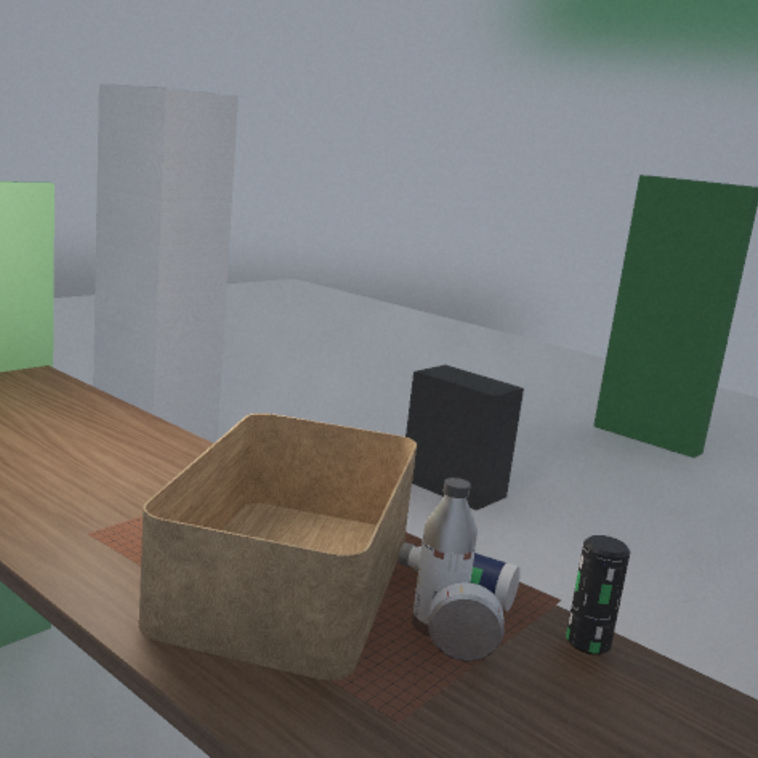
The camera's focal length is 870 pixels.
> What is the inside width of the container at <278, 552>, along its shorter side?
25.2 centimetres.
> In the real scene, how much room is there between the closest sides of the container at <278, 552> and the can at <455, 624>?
6.6 centimetres.
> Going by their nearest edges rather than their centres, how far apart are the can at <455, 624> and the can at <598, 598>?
9.7 centimetres.
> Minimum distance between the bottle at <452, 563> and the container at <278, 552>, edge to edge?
4.4 centimetres.
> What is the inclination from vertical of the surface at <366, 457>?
0°.
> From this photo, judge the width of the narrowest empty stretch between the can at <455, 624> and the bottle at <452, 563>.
0.6 centimetres.
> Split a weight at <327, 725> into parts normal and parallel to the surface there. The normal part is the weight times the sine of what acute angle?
90°.
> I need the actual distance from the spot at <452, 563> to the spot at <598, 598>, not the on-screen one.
17.4 centimetres.
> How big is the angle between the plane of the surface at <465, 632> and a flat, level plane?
90°.
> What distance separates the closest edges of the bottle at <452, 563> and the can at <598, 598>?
12.5 centimetres.
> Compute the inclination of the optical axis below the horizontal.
16°.
